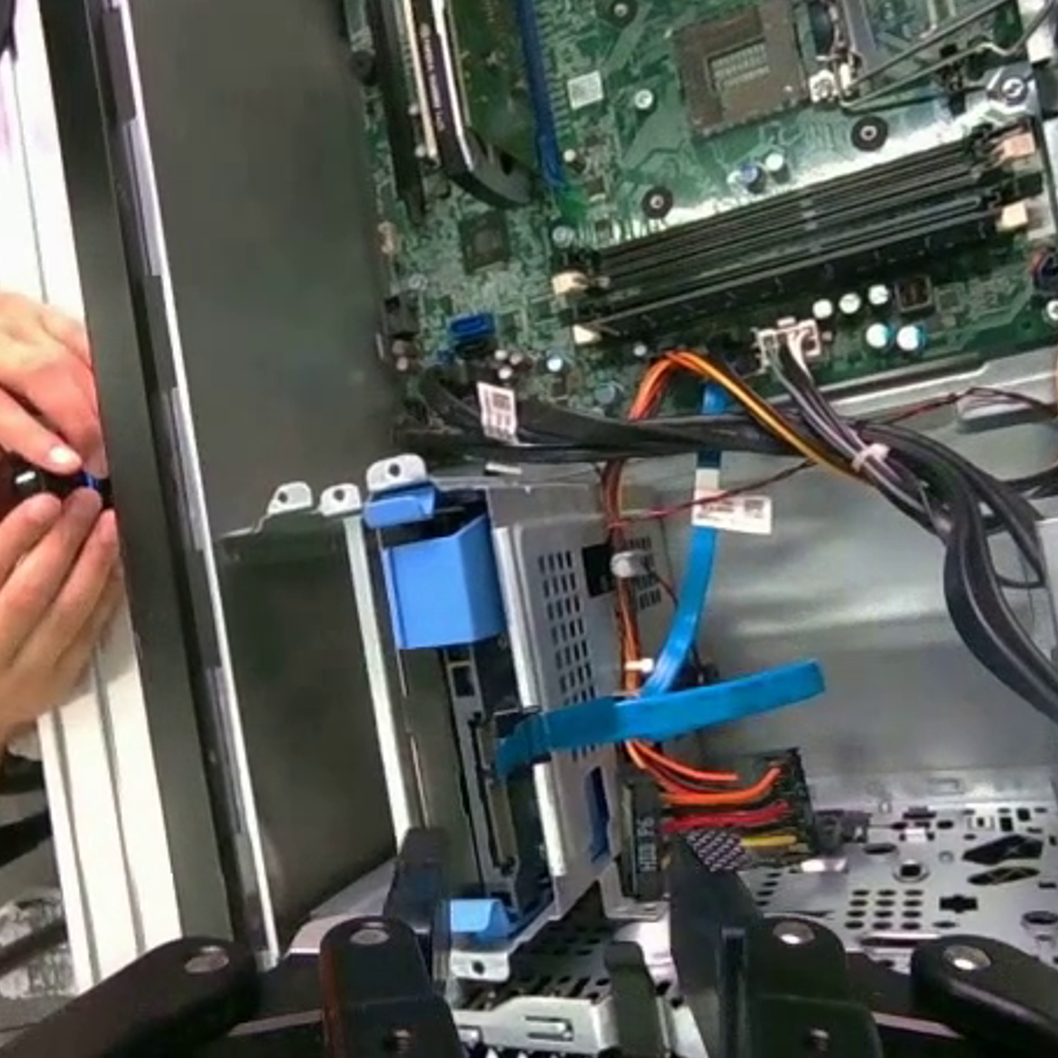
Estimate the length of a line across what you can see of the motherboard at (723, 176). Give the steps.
True span ≈ 25.4 cm
Edges: (374, 176), (1045, 176)
Span in the image = 1045 - 374 = 671 px
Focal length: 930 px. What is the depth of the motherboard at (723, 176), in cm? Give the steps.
Depth = focal length × true span / span in the image = 930 × 25.4 / 671 = 35.2 cm
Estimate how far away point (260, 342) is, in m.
0.30
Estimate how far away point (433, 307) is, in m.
0.39
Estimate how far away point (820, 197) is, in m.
0.31
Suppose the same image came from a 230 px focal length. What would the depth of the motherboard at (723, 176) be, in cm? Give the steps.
Depth = focal length × true span / span in the image = 230 × 25.4 / 671 = 8.7 cm
